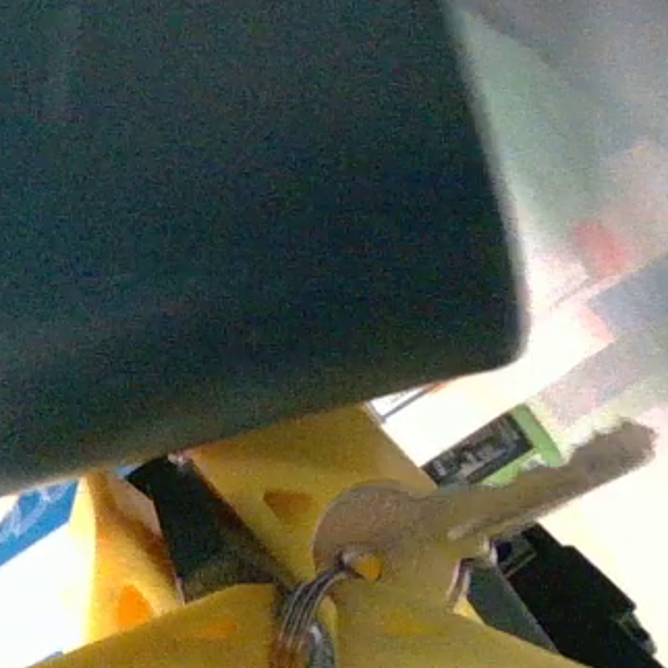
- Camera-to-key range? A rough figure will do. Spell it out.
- Ten centimetres
